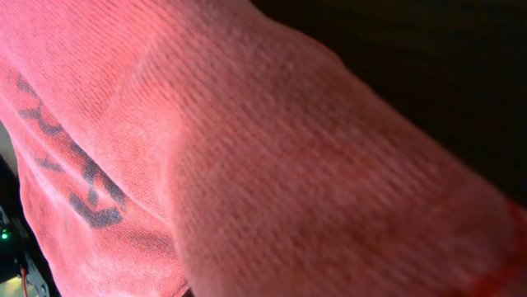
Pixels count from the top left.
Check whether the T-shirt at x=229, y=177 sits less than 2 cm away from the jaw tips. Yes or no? no
